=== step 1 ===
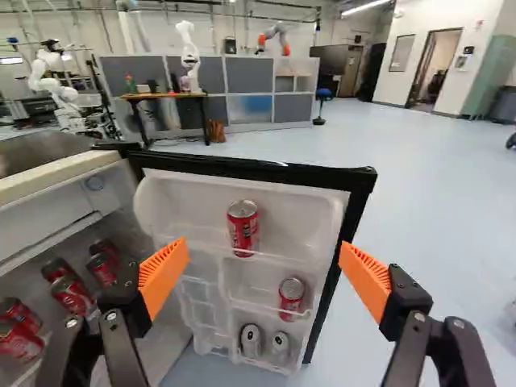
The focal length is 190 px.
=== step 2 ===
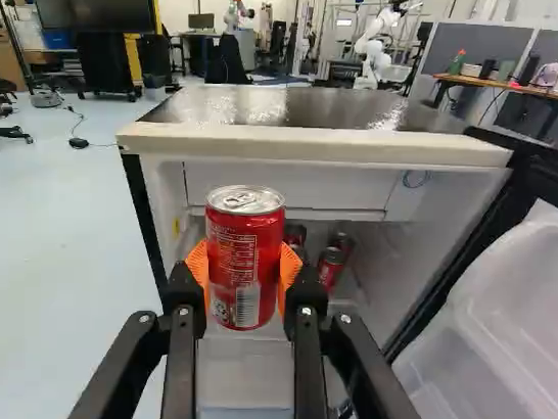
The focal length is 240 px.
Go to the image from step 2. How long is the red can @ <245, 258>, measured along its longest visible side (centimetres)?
10.4 cm

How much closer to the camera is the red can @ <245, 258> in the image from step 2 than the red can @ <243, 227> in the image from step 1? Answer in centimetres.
17.9 cm

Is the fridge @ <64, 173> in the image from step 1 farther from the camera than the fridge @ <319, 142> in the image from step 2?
Yes

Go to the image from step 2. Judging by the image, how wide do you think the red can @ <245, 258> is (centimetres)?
4.8 cm

